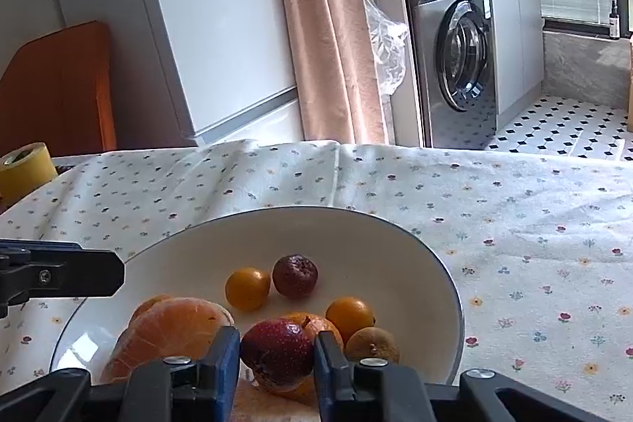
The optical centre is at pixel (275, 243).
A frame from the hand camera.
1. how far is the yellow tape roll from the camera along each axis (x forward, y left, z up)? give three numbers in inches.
(20.6, 11.8, 2.3)
